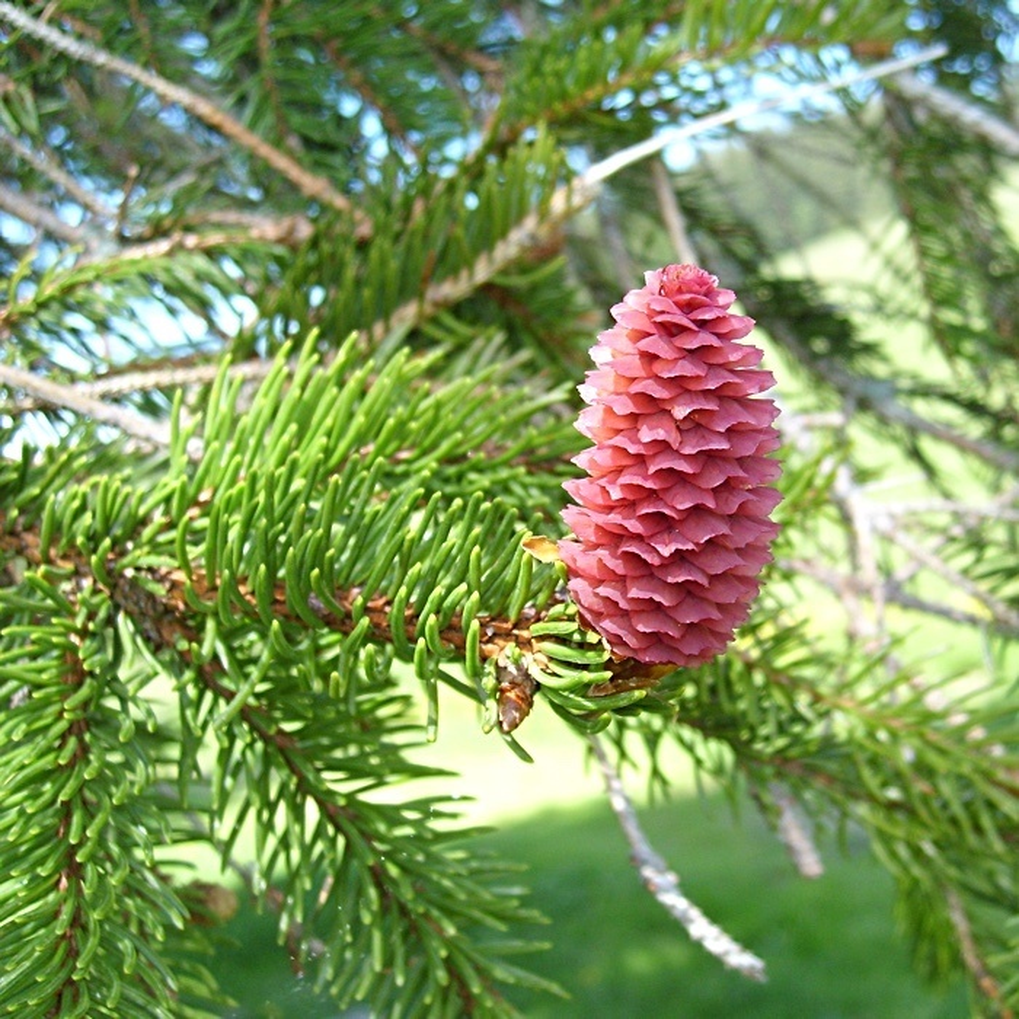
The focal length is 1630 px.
### I want to know how far the out-of-focus branch located at column 671, row 882 is from the pink spruce cone located at column 673, row 475. (in cm) A rough figure will do. Answer in JSON.
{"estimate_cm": 9}

### Which is further into the scene, the pink spruce cone located at column 673, row 475 or pixel column 173, row 203? Answer in JSON.
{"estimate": "pixel column 173, row 203"}

### What is the direct line distance between the thin bare twig located at column 753, row 109 and pixel column 647, row 584 in cm? A rough figure will do. Answer in JSON.
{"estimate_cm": 14}

### Give me the depth of the out-of-focus branch located at column 671, row 882. (in cm) A rough figure will do. Answer in JSON.
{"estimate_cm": 25}

### Give me the depth of the thin bare twig located at column 753, row 109. (in cm) A rough figure will do. Answer in JSON.
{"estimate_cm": 30}

### How far back from the lens is pixel column 617, row 497 in cm? A rough figure will do. Answer in JSON.
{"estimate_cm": 20}

### How much distance separates the camera from pixel column 647, row 584 in cm? A rough figure will do. Answer in JSON.
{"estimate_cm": 20}

